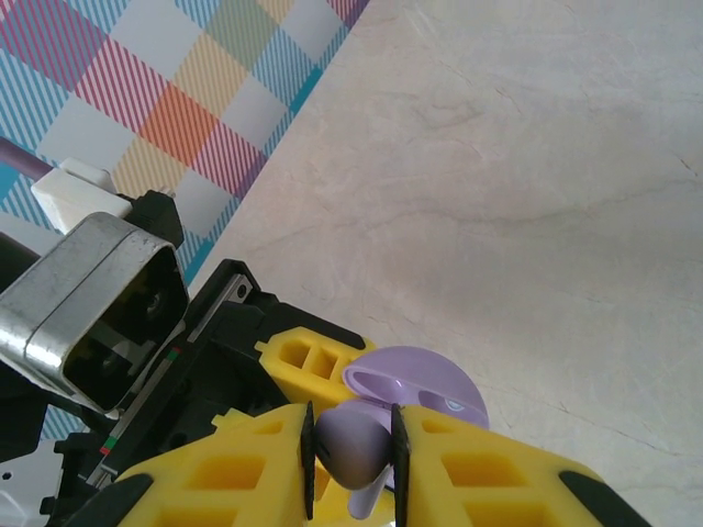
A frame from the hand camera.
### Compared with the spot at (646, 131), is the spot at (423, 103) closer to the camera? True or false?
False.

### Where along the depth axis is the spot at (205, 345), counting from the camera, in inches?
6.2

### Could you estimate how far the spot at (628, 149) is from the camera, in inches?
13.1

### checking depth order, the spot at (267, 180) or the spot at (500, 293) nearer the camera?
spot at (500, 293)

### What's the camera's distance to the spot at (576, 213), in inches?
13.3

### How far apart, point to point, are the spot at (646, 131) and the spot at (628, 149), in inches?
0.7

